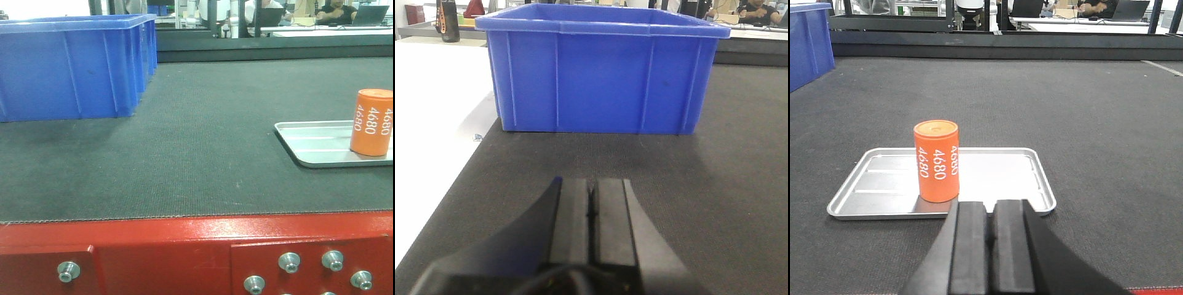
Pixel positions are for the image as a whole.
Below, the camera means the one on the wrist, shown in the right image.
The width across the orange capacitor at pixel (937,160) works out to 42 mm.
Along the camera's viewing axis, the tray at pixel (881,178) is 369 mm out.
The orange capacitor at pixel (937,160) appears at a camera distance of 306 mm.
